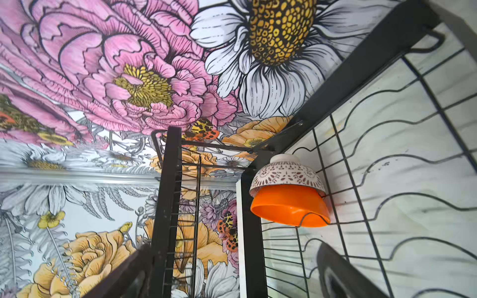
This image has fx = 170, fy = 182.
Tell me the move, in the camera's own directions (left/right, up/down, forward/back), that brings the plain orange bowl at pixel (x=282, y=204) to where the white maroon-patterned ceramic bowl at pixel (x=284, y=171) is. (in millimeters) Positive means right and up and forward. Format: JSON Answer: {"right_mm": 8, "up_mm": 37, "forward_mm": 18}
In the direction the gripper is pointing, would moving 80mm leave the fingertips short of the dish rack at pixel (x=279, y=268)? Format: JSON Answer: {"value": true}
Which direction, right or left, takes the gripper closer to the dish rack at pixel (x=279, y=268)? Format: JSON Answer: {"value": "right"}
Should the gripper go up or down in the frame to approach the dish rack at pixel (x=279, y=268)? Format: JSON Answer: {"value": "down"}
